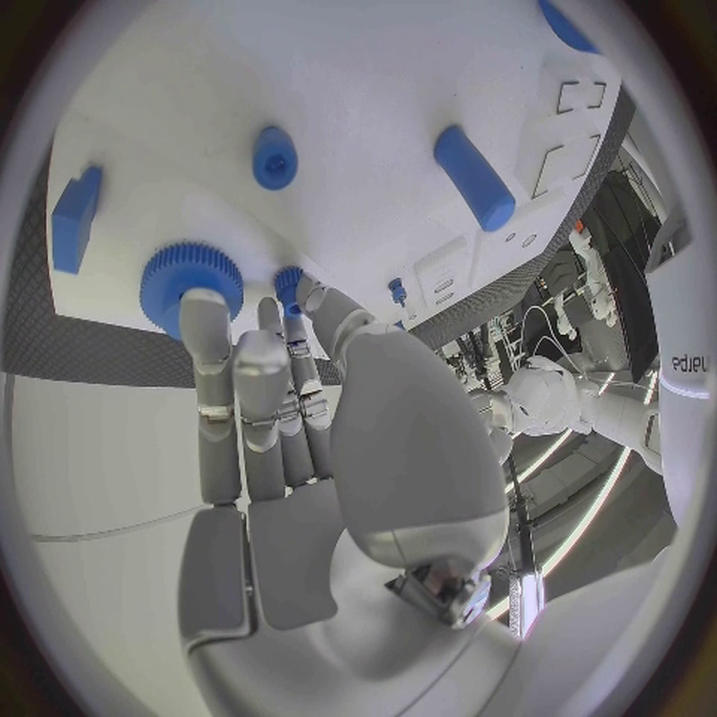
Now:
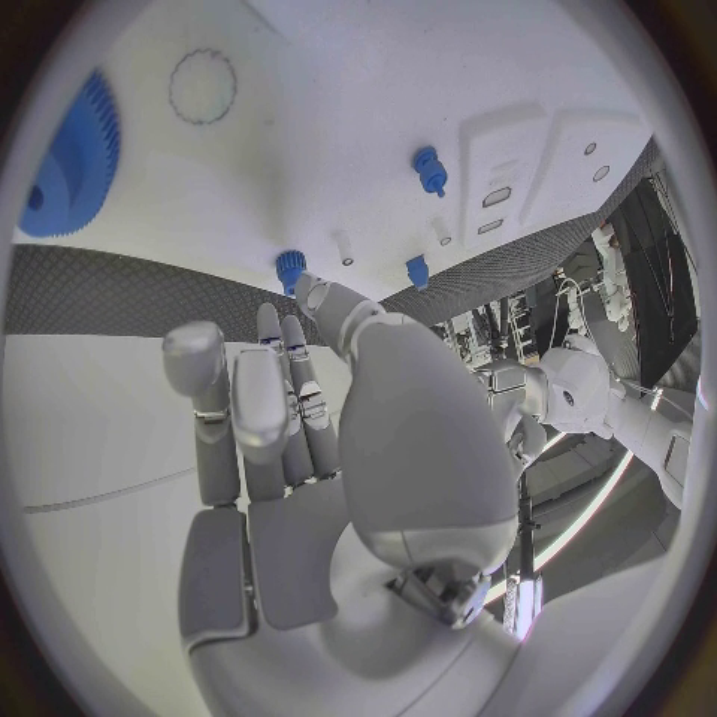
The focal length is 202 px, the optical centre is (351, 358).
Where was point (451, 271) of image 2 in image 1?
[426, 322]
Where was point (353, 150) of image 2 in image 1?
[355, 290]
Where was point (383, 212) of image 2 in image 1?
[372, 309]
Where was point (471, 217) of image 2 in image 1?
[429, 298]
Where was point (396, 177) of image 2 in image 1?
[379, 294]
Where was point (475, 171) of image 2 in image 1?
[426, 280]
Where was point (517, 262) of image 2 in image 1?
[481, 302]
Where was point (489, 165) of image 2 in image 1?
[434, 275]
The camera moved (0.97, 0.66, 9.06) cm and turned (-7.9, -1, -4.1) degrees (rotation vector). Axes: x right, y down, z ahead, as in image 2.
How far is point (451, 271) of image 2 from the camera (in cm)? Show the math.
In image 1: (426, 322)
Lens distortion: too large to triangulate
Depth by eye: about 24.6 cm
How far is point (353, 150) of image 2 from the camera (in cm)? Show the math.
In image 1: (355, 290)
Lens distortion: too large to triangulate
Depth by eye: about 7.4 cm
